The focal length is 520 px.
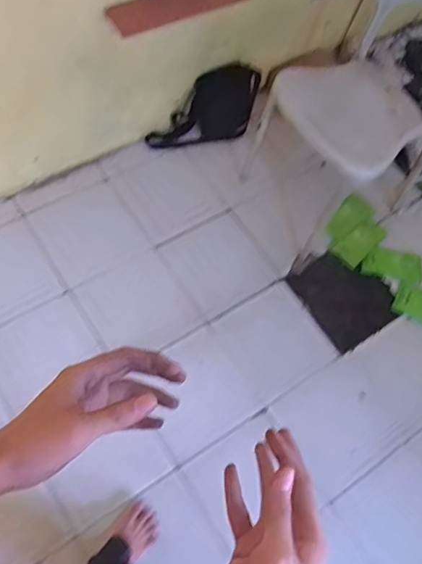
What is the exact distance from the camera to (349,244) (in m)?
1.695

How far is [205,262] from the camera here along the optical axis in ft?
5.326

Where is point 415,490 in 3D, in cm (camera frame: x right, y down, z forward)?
(55.4, 56.6, 142.3)

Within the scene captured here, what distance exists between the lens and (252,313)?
5.080 feet

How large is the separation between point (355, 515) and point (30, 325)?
103.2 centimetres

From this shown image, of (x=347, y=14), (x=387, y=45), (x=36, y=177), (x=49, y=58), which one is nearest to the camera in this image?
(x=49, y=58)

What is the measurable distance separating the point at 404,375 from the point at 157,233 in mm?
865

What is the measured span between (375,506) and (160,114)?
1.339 metres

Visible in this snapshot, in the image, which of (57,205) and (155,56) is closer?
(155,56)

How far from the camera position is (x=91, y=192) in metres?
1.673

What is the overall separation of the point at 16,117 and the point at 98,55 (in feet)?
0.913

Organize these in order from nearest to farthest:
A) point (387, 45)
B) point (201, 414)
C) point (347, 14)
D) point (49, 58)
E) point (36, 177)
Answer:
point (49, 58) < point (201, 414) < point (36, 177) < point (347, 14) < point (387, 45)

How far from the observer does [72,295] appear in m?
1.527

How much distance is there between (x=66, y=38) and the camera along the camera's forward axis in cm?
125.3

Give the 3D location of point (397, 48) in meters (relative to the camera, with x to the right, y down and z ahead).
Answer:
(0.735, -0.924, 2.092)

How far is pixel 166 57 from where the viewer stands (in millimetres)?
1496

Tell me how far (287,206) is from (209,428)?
2.590 ft

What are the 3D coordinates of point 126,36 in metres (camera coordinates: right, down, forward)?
(-0.218, -0.630, 1.337)

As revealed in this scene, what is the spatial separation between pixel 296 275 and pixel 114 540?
0.897m

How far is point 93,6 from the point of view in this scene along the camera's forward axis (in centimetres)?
122.5

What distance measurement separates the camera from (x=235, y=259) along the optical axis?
5.362ft

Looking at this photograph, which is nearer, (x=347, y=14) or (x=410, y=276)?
(x=410, y=276)

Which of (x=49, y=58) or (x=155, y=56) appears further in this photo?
(x=155, y=56)
